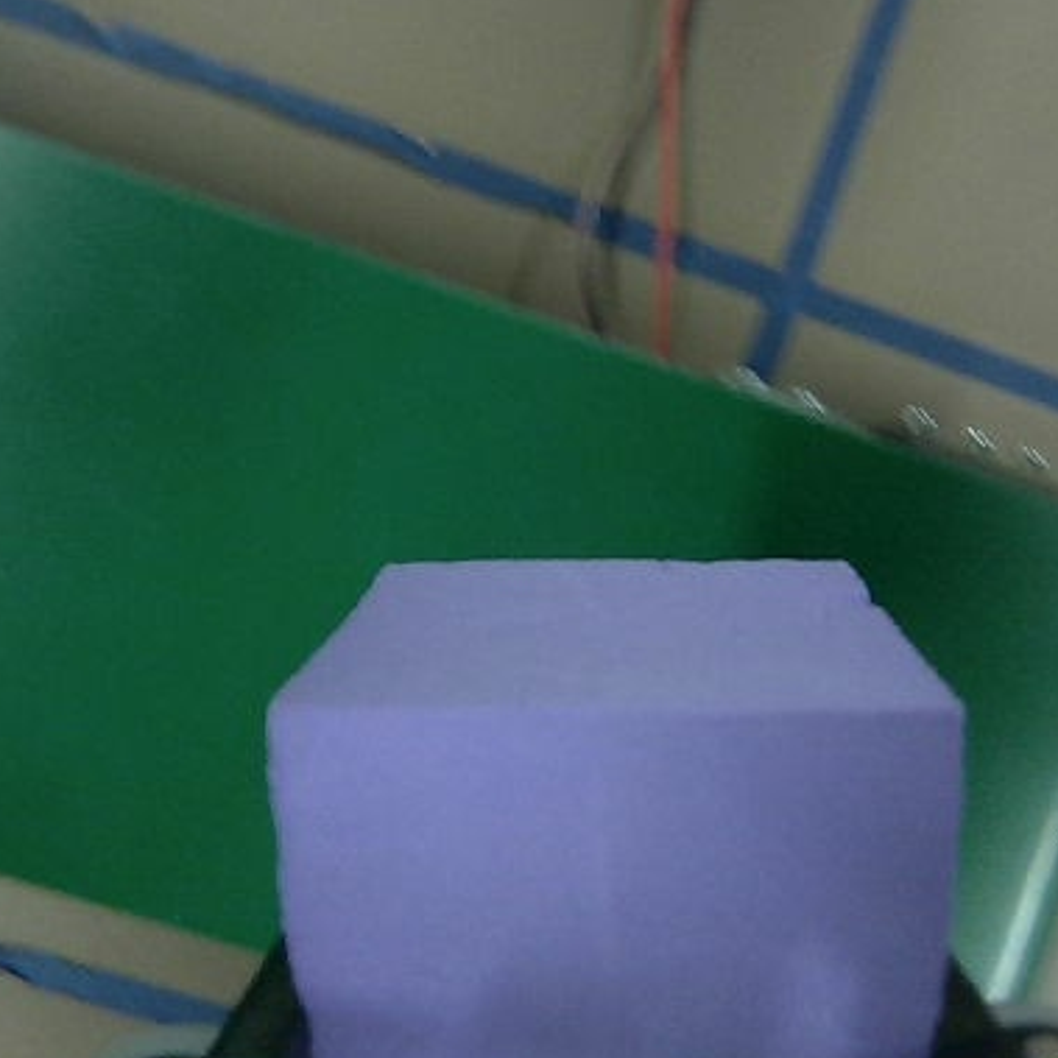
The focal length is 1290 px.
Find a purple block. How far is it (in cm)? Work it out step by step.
Location: (618, 816)
Edge pixels: (283, 850), (956, 850)
Span in pixels = 956 - 283 = 673 px
Real span ≈ 6.1 cm
Distance = focal length · real span / span in pixels = 1290 · 6.1 / 673 = 11.7 cm
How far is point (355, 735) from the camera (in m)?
0.117
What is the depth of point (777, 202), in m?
0.356
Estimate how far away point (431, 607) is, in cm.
14.4
